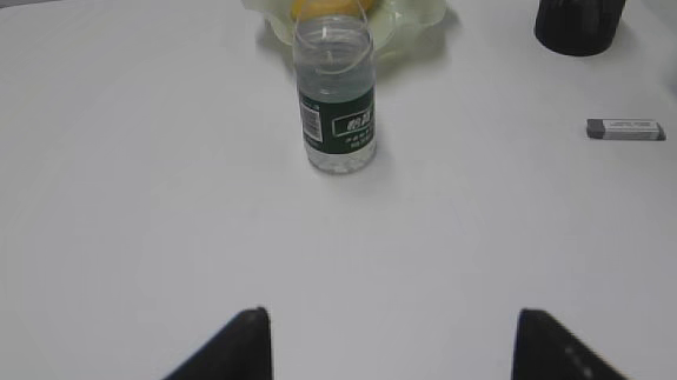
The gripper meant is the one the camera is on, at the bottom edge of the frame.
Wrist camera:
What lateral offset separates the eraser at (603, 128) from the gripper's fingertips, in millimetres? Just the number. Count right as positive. 186
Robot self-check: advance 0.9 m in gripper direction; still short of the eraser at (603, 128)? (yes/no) no
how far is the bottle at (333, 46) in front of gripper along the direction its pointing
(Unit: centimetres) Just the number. 30.6
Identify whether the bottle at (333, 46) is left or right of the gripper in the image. left
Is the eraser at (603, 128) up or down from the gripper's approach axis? down
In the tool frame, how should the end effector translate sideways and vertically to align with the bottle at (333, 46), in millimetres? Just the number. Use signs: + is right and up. [-34, 29]
